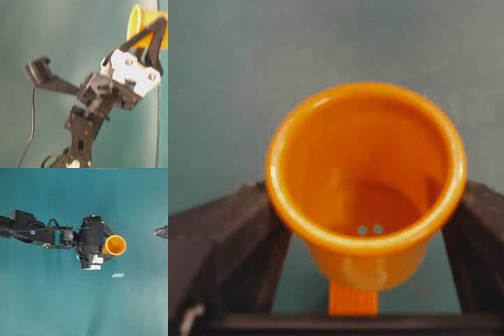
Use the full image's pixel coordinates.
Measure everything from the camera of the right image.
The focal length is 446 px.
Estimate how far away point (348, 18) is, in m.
0.328
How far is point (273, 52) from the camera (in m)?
0.319
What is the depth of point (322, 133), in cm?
14.1
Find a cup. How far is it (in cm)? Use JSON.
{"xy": [365, 174], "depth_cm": 15.8}
